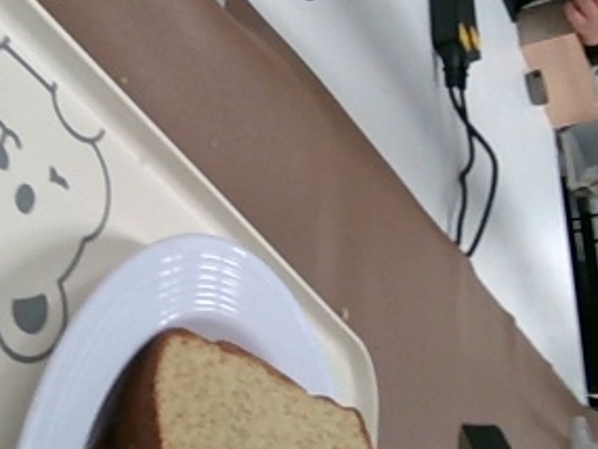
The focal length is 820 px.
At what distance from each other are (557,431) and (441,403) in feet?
1.495

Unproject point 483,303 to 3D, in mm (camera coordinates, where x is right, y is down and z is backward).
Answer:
(187, 78, -840)

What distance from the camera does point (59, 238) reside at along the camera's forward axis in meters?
0.291

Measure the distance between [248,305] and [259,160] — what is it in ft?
0.405

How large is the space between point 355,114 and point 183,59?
24.3cm

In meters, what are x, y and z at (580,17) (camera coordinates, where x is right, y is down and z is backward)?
(0.470, -0.347, -1.351)

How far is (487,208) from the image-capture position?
2.978 feet

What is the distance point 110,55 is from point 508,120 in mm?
929

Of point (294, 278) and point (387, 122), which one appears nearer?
point (294, 278)

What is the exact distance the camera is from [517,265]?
104.2 cm

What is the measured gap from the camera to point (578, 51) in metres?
1.429

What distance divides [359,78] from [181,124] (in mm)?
286

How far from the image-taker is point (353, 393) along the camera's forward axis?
500 mm

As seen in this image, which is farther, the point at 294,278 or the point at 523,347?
the point at 523,347

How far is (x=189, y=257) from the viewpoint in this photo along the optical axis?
30.1 cm

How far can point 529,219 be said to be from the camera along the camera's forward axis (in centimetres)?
118.3

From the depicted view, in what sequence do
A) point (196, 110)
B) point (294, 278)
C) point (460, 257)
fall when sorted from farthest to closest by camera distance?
point (460, 257), point (294, 278), point (196, 110)

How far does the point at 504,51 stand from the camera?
4.110 feet

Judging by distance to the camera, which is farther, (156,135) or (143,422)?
(156,135)

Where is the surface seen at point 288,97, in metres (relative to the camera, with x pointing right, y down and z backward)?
(-0.006, -0.077, -0.484)

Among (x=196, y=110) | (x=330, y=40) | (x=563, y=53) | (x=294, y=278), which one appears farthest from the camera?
(x=563, y=53)

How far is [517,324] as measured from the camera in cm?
97.7

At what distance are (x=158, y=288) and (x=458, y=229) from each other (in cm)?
55.6
